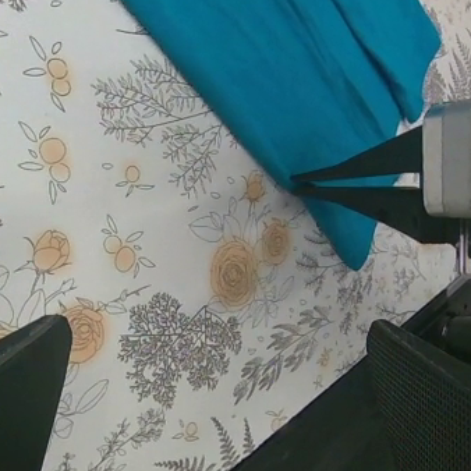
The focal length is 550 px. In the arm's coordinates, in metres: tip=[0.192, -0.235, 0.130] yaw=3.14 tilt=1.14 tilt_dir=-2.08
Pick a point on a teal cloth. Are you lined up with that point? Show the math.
Teal cloth: pixel (300, 31)
Going straight down, the gripper lands at: (17, 316)
Gap right in the image ≈ 0.181 m
Gap up in the image ≈ 0.180 m
Image right, in the arm's axes = (cos(yaw), sin(yaw)) = (cos(3.14), sin(3.14)) = (-1.000, 0.002)
Image up, in the arm's axes = (-sin(yaw), cos(yaw)) = (-0.002, -1.000)
Move = gap right × image right + gap up × image up = 0.181 × (-1.000, 0.002) + 0.180 × (-0.002, -1.000) = (-0.181, -0.180) m
New position = tip + move = (0.192, -0.235) + (-0.181, -0.180) = (0.011, -0.415) m
Distance to move = √((-0.181)² + (-0.180)²) = 0.255 m
Lined up (within 0.02 m)? 0.255 ≥ 0.02, so no
